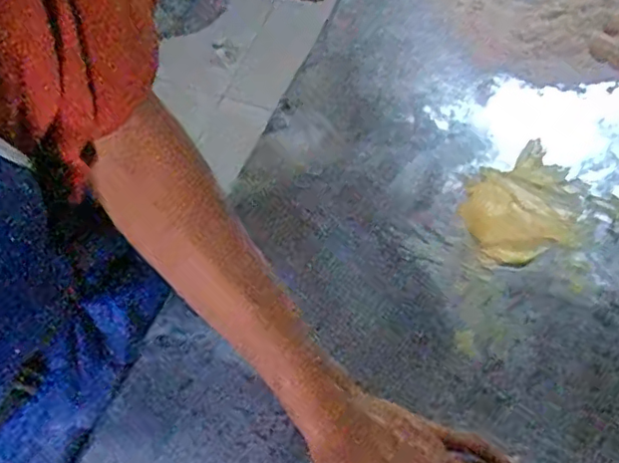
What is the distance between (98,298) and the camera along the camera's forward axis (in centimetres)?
43.6

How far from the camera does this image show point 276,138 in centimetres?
56.2

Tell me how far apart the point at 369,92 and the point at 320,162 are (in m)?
0.098

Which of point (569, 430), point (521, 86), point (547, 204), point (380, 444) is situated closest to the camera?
point (380, 444)

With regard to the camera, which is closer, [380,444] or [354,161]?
[380,444]

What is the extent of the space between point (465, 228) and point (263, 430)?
0.740 feet

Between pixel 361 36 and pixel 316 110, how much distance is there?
0.367ft

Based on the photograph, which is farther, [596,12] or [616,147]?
[596,12]

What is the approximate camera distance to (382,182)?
0.525 m

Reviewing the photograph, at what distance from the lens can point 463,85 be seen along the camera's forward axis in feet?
1.858

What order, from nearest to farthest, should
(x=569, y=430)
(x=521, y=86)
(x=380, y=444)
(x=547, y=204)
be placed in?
(x=380, y=444) < (x=569, y=430) < (x=547, y=204) < (x=521, y=86)

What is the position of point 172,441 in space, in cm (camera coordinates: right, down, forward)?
(-10.2, 15.8, 44.2)

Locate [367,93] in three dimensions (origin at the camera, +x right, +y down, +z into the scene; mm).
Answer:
(57, -136, 586)

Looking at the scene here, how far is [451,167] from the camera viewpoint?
0.516 m

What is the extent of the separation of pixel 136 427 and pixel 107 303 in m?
0.097

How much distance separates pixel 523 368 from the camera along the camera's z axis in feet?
1.458

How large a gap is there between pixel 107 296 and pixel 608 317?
1.229ft

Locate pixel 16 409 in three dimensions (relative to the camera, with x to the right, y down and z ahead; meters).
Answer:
(-0.208, 0.126, 0.419)

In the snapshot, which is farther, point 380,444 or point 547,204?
point 547,204

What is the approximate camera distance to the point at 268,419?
1.430 ft

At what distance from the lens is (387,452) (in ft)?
1.248

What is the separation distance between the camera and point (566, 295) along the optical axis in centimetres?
45.5

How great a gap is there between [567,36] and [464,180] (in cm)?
19.9
